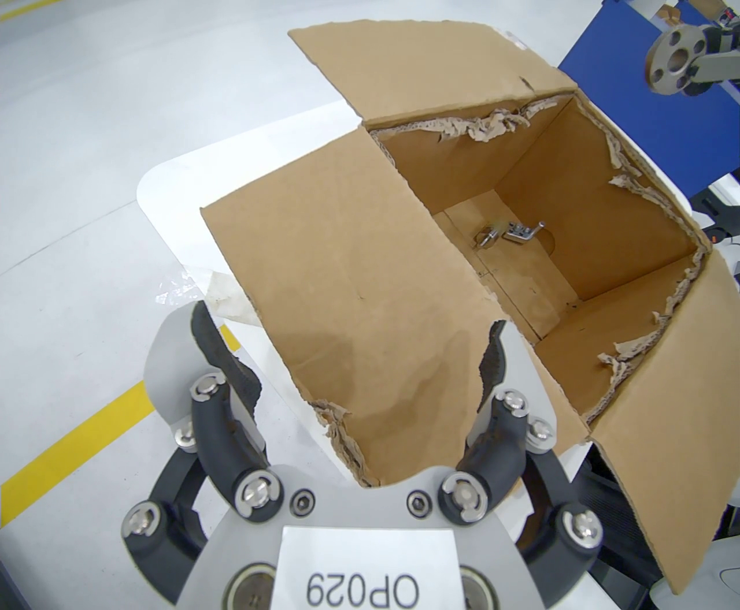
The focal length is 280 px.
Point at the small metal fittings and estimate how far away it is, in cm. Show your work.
Position in the image: (509, 234)
Opposite edges: (504, 232), (538, 232)
Span in pixels = 538 − 504 = 34 px
Actual span ≈ 4.9 cm
Distance = focal length × actual span ÷ span in pixels = 280 × 4.9 ÷ 34 = 40.4 cm
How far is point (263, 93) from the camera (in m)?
1.296
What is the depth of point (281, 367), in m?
0.270
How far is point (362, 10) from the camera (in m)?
1.746
